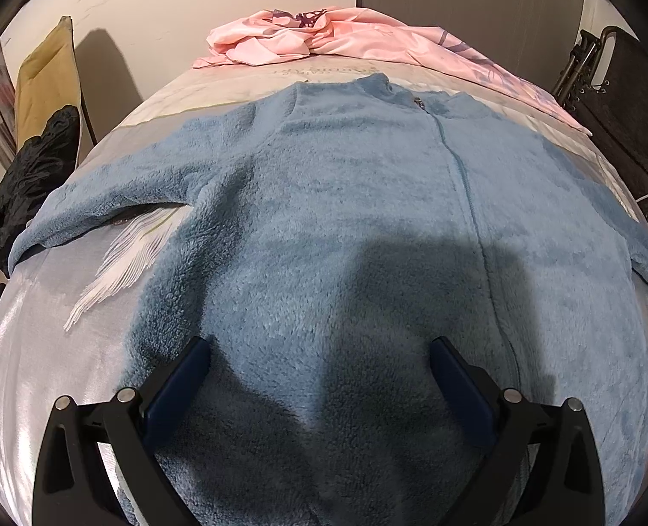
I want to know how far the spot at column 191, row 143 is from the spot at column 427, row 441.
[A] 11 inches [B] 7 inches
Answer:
A
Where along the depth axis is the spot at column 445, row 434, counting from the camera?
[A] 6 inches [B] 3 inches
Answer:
B
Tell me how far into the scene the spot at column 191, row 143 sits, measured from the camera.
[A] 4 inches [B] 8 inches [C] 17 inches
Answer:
B
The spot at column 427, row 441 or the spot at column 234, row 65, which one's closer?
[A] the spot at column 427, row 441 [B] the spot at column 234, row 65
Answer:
A
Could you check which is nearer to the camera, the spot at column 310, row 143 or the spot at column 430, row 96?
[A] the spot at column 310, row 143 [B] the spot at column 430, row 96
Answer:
A
